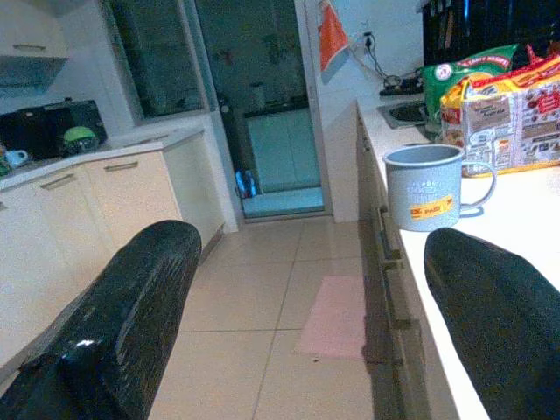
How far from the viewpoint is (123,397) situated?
6.1 cm

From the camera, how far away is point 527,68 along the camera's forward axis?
0.487 meters

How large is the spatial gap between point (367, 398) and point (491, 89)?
0.883 m

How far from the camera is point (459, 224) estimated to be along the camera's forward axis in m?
0.394

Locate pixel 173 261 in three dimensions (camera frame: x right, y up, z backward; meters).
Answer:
(-0.024, -0.012, -0.080)

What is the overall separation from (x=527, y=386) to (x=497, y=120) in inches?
19.89

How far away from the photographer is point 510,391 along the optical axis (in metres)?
0.066

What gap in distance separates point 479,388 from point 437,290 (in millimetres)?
24

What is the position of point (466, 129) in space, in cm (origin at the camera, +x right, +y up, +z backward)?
(25.4, 10.9, -48.8)

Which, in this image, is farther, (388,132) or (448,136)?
(388,132)

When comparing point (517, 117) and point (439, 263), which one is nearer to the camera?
point (439, 263)

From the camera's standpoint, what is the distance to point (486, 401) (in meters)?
0.074

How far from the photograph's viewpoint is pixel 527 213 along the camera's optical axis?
0.387 m

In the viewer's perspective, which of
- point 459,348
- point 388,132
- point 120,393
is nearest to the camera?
point 120,393

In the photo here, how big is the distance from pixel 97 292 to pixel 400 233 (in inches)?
14.93

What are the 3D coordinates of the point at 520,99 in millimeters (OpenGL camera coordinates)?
(312, 143, -464)

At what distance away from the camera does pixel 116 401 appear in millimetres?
60

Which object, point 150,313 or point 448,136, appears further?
point 448,136

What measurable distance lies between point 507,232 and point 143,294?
0.388 meters

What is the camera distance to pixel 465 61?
566mm

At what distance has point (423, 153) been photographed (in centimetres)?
42.4

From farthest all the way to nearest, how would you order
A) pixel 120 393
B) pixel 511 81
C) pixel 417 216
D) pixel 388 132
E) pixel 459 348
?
pixel 388 132
pixel 511 81
pixel 417 216
pixel 459 348
pixel 120 393

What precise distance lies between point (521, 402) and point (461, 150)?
365 mm
